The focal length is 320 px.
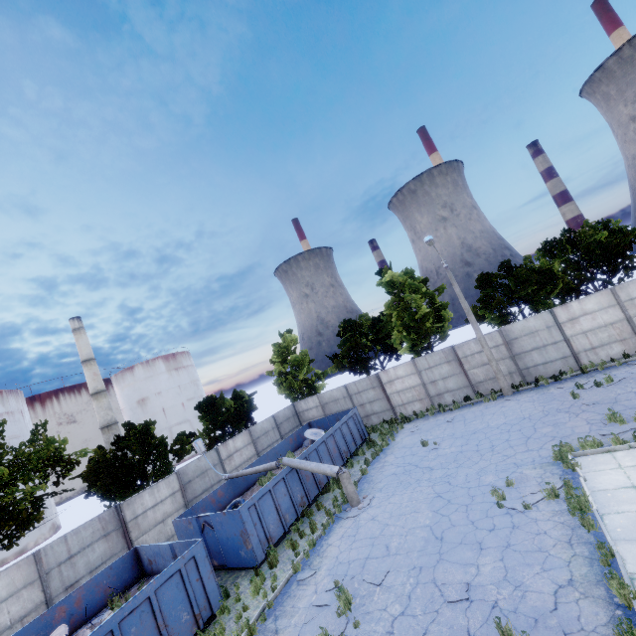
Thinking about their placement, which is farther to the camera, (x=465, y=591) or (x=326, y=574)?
(x=326, y=574)

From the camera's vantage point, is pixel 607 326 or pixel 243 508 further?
pixel 607 326

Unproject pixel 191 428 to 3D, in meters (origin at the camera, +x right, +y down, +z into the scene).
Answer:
(-20.57, 17.99, 51.62)

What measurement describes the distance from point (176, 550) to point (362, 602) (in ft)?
22.8

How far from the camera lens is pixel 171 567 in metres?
9.59

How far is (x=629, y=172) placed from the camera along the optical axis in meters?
78.6

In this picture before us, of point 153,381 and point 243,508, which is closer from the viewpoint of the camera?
point 243,508

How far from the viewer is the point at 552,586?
667 cm

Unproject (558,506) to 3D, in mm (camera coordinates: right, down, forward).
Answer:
(6643, 5191, 8766)

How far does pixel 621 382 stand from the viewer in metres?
14.5

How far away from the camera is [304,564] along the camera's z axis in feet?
35.8

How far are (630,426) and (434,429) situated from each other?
8.93 metres

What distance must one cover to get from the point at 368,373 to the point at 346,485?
17.7 meters

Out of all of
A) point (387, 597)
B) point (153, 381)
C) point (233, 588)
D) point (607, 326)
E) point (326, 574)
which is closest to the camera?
point (387, 597)

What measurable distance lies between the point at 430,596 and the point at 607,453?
7308mm

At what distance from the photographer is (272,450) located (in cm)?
2022

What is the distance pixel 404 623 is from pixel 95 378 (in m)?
49.3

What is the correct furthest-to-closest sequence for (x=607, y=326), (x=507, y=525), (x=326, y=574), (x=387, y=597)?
(x=607, y=326) > (x=326, y=574) > (x=507, y=525) > (x=387, y=597)

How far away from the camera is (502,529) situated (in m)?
8.80

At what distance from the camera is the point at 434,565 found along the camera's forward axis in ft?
28.0

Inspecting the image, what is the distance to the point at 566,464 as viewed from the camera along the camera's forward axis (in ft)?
33.2

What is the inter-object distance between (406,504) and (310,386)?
1830 centimetres

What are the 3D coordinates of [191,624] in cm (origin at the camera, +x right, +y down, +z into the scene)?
(-377, 911, 945)
